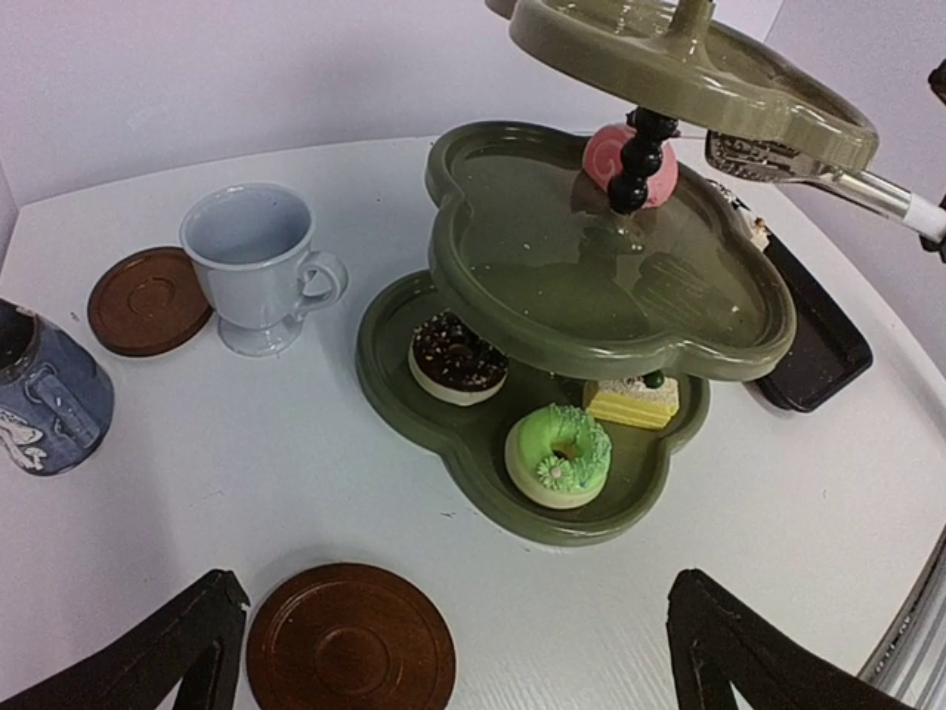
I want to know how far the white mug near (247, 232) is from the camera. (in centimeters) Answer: The white mug near (247, 232) sits about 31.9 cm away.
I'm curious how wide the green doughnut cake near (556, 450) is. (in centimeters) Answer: The green doughnut cake near (556, 450): about 6.8 cm.
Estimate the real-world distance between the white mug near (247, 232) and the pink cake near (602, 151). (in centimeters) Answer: About 24.3 cm.
